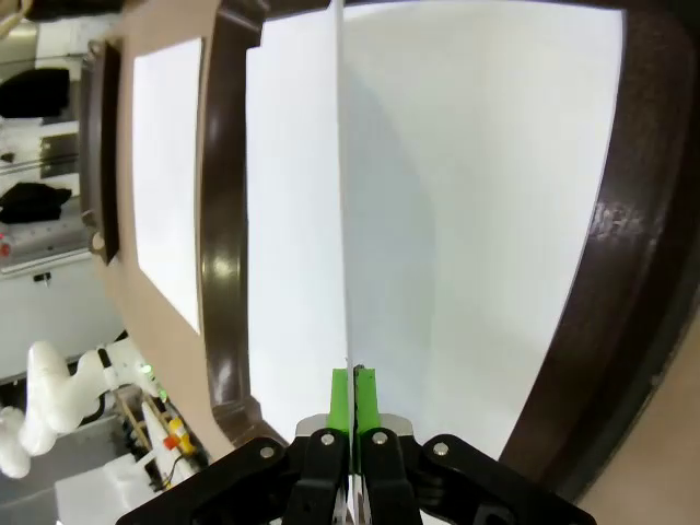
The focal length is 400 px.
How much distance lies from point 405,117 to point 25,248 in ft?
15.427

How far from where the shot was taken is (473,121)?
0.143 metres

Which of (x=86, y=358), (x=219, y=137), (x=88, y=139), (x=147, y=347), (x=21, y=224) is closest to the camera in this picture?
(x=219, y=137)

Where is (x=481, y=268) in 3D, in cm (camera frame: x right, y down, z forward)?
(5.3, -0.2, 15.5)

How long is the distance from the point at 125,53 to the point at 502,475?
65.0 cm

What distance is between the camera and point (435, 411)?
18.8 centimetres

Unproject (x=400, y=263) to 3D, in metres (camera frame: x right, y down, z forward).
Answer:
(0.023, -0.005, 0.184)

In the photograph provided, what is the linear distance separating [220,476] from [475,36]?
17.1 cm

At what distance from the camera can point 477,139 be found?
0.143 metres

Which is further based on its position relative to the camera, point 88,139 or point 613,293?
point 88,139

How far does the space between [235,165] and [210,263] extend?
0.078 m

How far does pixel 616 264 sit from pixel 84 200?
0.963 meters

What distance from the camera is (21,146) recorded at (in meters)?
2.761

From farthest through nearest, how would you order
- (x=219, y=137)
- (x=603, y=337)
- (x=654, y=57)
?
(x=219, y=137) → (x=603, y=337) → (x=654, y=57)

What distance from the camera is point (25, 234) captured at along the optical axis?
10.425ft

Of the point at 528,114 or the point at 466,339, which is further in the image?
the point at 466,339

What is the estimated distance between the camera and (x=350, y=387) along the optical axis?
126 mm

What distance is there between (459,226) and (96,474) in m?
1.643

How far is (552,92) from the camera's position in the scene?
0.385ft

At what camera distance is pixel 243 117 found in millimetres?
252

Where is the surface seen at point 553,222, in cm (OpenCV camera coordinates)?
(7.3, -1.8, 12.9)

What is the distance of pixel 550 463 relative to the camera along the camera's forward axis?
0.475 ft

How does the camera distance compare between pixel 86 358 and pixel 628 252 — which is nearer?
pixel 628 252
